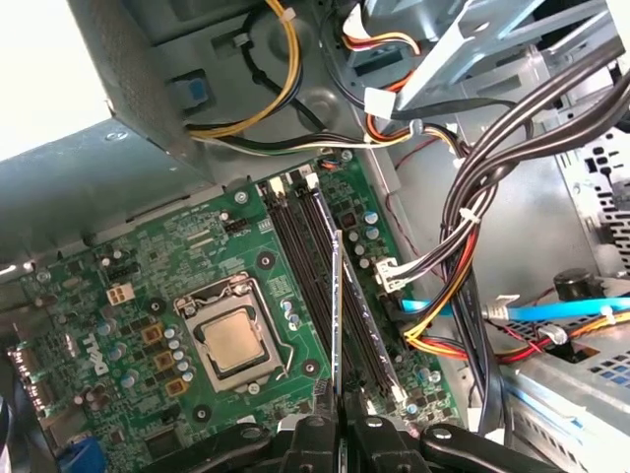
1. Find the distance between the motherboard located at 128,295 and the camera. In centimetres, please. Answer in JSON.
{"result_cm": 24.4}
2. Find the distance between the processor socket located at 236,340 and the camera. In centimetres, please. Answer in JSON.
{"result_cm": 24.5}
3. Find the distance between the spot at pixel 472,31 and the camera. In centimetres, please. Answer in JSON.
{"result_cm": 13.0}
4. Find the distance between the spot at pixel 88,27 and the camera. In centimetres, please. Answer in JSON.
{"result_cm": 11.6}
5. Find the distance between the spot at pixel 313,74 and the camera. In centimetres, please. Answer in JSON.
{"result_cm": 26.4}
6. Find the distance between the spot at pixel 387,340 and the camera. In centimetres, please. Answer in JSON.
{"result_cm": 25.8}
